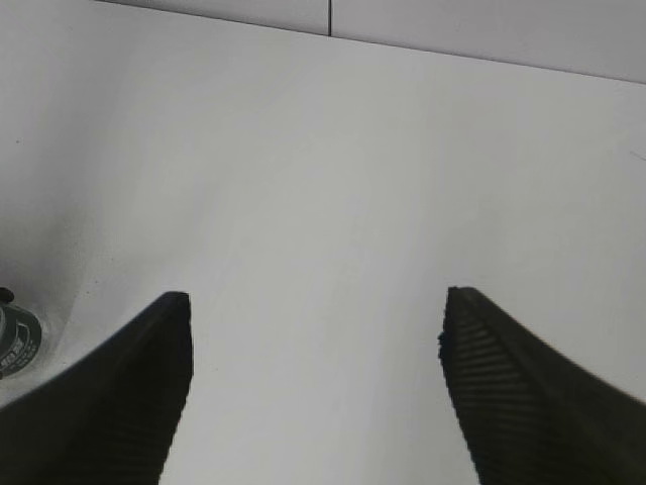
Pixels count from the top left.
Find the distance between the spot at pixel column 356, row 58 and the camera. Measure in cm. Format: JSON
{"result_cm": 51.4}
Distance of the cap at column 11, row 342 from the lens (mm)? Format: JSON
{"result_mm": 374}
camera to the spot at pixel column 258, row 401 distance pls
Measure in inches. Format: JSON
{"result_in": 16.5}
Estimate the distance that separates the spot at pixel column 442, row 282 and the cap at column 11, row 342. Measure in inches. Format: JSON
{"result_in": 13.7}
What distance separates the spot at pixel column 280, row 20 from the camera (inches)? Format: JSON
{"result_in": 20.6}
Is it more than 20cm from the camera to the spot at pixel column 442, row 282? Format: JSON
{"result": true}
